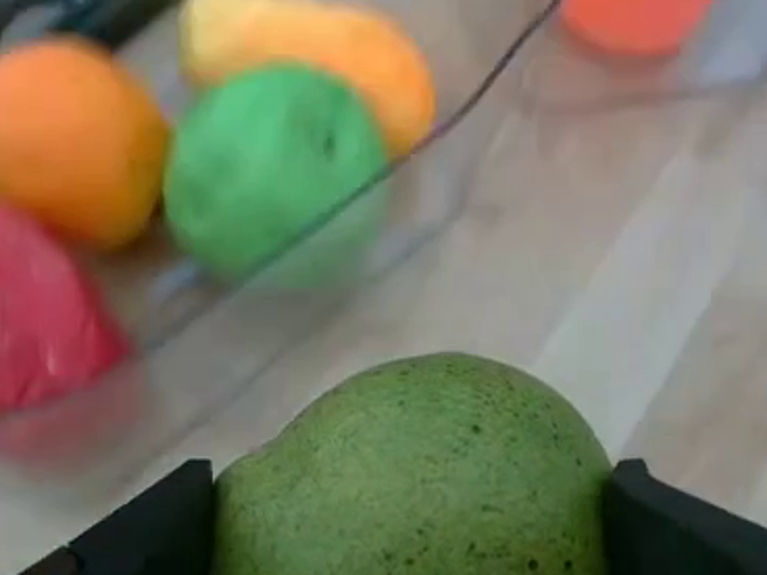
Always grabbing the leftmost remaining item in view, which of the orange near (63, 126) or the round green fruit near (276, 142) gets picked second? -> the round green fruit
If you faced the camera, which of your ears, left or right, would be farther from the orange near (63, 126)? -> left
